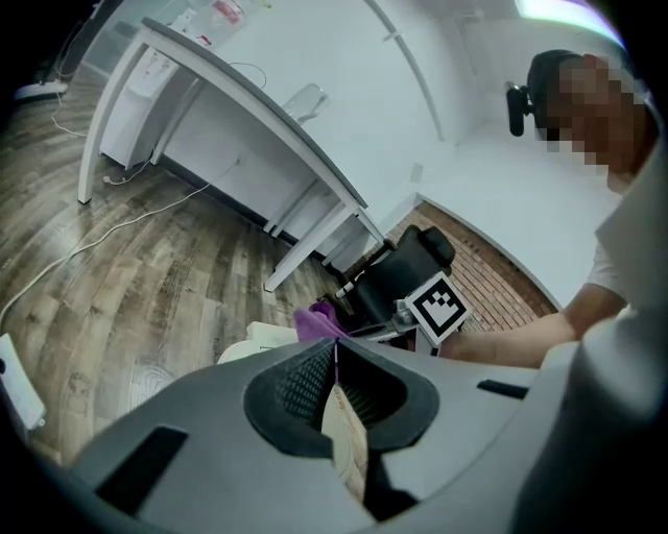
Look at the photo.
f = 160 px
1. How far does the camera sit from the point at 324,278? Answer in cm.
Roughly 169.2 cm from the viewpoint.
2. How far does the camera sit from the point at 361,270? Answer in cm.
Roughly 104.3 cm from the viewpoint.
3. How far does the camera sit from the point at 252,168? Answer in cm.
Roughly 104.5 cm from the viewpoint.
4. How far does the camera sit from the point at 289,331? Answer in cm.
Roughly 30.7 cm from the viewpoint.
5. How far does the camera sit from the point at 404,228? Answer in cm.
Roughly 170.0 cm from the viewpoint.
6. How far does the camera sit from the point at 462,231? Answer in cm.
Roughly 125.7 cm from the viewpoint.
